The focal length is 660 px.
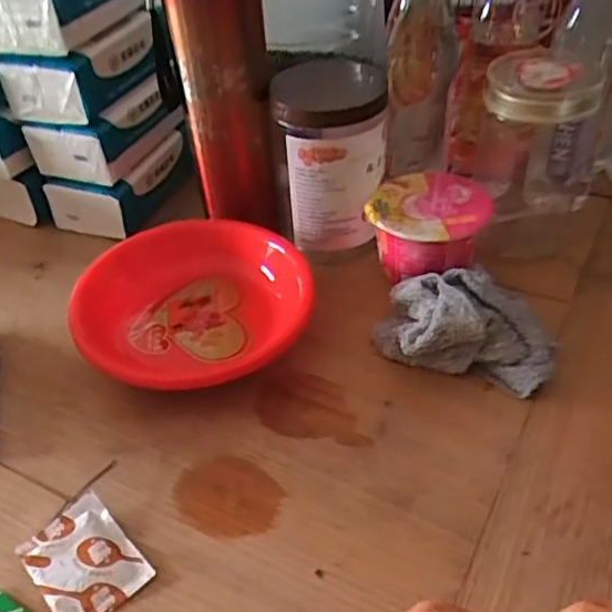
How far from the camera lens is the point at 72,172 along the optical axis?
24.66 inches

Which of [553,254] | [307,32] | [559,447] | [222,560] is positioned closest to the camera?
[222,560]

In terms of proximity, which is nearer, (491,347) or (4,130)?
(491,347)

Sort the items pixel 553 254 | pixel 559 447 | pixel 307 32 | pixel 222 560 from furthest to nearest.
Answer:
pixel 307 32 > pixel 553 254 > pixel 559 447 > pixel 222 560

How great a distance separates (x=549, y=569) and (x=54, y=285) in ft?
1.56

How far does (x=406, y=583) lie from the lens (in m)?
0.39

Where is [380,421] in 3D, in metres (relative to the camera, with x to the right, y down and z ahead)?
(0.054, 0.084, 0.476)

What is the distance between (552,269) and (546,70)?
162 millimetres

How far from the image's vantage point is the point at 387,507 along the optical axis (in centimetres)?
42.9

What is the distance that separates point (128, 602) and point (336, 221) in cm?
34.7

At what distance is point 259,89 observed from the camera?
558mm

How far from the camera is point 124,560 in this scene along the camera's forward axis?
1.317 feet

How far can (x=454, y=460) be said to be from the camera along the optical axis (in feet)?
1.47

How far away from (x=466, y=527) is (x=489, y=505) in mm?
23

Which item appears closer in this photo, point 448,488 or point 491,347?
point 448,488

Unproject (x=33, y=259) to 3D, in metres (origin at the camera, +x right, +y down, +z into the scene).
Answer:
(-0.270, -0.045, 0.649)

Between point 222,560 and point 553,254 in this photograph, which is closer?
point 222,560

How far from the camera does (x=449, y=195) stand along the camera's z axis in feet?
1.86

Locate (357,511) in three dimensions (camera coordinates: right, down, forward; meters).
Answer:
(0.033, 0.135, 0.426)

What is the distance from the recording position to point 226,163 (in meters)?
0.59

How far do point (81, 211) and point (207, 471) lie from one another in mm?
327

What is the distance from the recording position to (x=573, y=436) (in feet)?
1.51

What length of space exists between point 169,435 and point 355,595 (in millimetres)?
178
